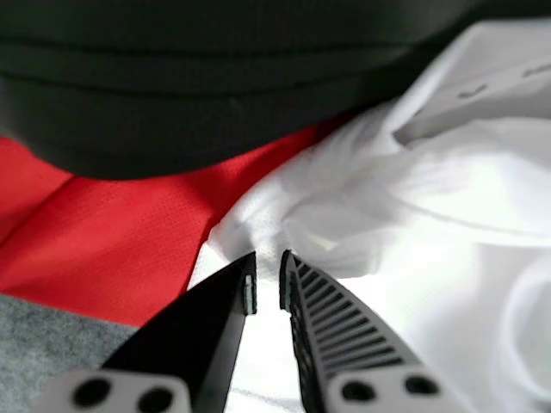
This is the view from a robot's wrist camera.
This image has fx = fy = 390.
From where the camera stands, is the surface at (105, 334) or the surface at (109, 243) closer?
Answer:
The surface at (109, 243)
Tell me the distance between the camera and the surface at (42, 192).
Answer:
0.117 m
What's the range from the camera to the surface at (153, 268)?
Answer:
0.132 m
Length of the straight line joining the surface at (135, 317) and the surface at (255, 197)?
Answer:
0.063 m
Quick one: depth of the surface at (135, 317)?
Answer:
0.142 m
